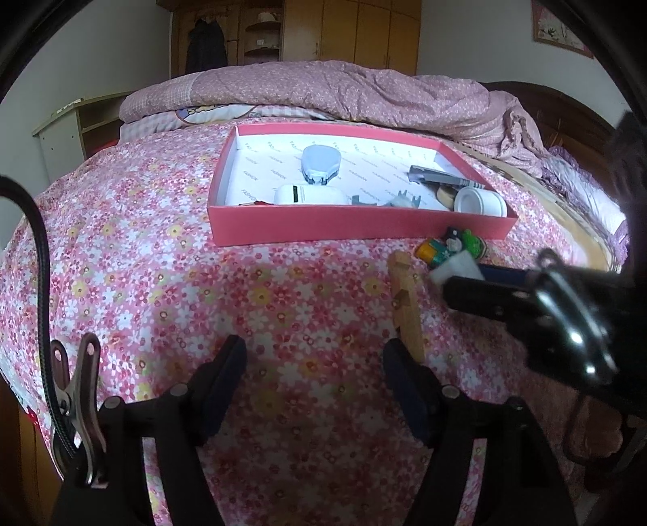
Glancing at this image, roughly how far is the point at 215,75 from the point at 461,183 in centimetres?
81.0

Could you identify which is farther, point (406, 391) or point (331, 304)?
point (331, 304)

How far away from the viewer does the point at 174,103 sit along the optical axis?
54.6cm

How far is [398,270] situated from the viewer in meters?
0.15

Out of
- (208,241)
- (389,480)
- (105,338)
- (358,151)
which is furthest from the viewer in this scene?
(358,151)

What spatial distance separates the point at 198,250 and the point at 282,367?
0.10 metres

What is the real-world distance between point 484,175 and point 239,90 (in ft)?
2.27

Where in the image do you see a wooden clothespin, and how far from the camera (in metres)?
(407, 304), 0.135 metres

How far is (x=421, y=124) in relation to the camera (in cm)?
61.1

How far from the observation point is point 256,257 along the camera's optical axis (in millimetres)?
155

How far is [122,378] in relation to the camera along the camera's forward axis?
0.313 ft

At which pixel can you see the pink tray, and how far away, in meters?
[356, 227], 0.164 meters

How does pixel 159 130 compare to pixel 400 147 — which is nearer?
pixel 400 147

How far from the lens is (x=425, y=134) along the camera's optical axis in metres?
0.67

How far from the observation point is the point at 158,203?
0.629 feet

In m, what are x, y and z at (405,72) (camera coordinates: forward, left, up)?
(2.042, -1.101, 2.426)

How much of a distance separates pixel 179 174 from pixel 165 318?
6.58 inches

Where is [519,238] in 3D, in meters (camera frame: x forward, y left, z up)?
(0.216, -0.245, 0.045)

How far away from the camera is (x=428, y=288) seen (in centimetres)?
15.4

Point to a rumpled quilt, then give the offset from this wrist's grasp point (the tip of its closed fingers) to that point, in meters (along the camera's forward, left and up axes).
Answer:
(364, 93), offset (0.493, -0.165, 0.619)
